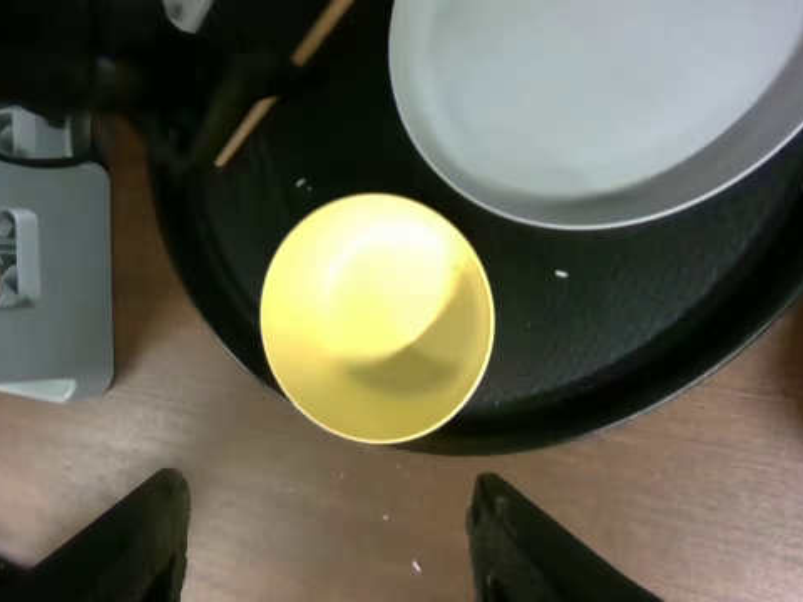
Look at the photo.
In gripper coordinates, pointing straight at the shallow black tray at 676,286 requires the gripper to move down.
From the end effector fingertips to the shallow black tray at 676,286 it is 0.225m.
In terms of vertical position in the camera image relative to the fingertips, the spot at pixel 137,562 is further down.
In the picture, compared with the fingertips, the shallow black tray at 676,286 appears higher.
